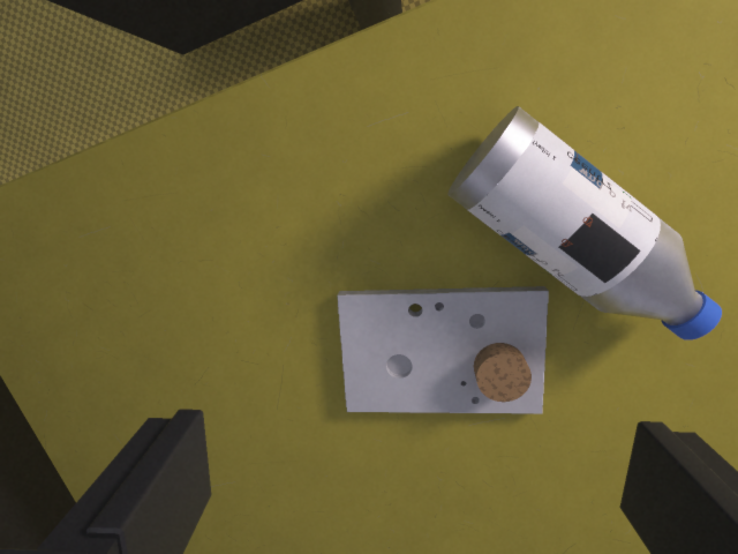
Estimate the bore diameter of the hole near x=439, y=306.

0.7cm

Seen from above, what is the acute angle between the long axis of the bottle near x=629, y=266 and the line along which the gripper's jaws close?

35 deg

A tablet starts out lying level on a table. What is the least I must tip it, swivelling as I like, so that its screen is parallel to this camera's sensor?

17 deg

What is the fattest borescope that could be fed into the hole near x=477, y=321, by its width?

1.2cm

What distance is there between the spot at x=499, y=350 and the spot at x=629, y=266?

10.3cm

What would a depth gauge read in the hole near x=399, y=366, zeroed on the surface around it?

0.6cm

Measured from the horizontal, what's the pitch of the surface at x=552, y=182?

14 deg

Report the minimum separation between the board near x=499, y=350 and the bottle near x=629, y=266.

1.6cm

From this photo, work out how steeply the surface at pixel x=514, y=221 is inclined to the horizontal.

39 deg

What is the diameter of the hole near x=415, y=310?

1.1cm

